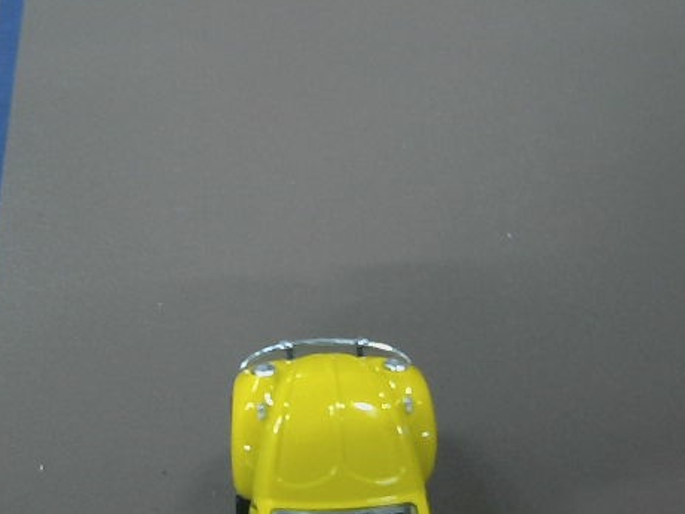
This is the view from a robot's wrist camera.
Query: Is the separation between the surface at (204, 193) and the camera under 10 centimetres?
Result: No
Query: what is distance of the surface at (294, 104) to the camera
Tell me briefly.
Result: Approximately 25.2 centimetres.
Query: Range to the surface at (559, 153)? Tell me briefly.
Result: About 24.8 centimetres from the camera.
